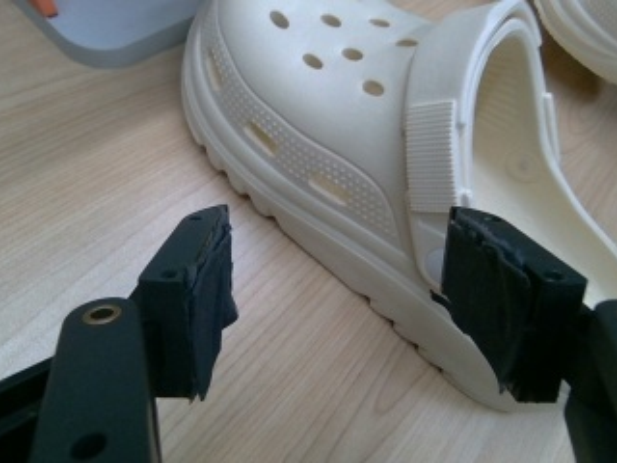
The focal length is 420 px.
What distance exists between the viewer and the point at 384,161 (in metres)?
0.153

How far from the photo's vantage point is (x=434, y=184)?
141 mm

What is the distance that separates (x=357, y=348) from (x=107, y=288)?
0.358ft

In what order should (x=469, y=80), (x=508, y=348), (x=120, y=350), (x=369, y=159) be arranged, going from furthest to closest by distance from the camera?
(x=369, y=159) > (x=469, y=80) > (x=508, y=348) > (x=120, y=350)

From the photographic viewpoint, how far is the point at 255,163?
18.1cm

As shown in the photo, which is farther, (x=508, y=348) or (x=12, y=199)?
(x=12, y=199)

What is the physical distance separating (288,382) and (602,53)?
0.336 metres

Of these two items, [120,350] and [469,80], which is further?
[469,80]

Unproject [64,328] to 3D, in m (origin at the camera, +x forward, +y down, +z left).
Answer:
(0.065, 0.015, 0.039)

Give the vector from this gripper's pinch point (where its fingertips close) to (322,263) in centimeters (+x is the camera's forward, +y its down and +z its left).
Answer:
(8.6, 1.3, 0.0)

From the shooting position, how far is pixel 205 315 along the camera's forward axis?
81mm

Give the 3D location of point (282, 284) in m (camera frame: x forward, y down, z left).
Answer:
(0.190, 0.024, 0.012)

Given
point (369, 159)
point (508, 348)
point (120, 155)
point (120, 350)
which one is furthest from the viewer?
point (120, 155)

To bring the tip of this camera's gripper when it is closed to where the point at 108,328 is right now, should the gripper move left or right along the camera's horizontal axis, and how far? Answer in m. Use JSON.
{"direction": "left", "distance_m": 0.038}

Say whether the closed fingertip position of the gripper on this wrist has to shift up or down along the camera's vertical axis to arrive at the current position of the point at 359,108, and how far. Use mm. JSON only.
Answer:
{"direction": "up", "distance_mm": 47}

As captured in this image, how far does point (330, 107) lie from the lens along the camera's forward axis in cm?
16.0

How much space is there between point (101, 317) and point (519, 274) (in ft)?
0.246

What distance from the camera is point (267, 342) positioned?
176 millimetres

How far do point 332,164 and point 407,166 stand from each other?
31 mm

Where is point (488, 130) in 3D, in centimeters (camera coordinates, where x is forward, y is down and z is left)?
(19.9, -4.8, -8.5)

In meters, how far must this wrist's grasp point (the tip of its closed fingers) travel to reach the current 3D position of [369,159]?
0.055

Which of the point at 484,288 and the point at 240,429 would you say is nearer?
the point at 484,288

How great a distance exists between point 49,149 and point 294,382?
0.146m

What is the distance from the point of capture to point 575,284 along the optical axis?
72 mm

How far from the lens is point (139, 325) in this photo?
0.067 meters

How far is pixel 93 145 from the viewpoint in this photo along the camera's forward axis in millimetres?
187

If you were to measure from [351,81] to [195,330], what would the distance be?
119mm
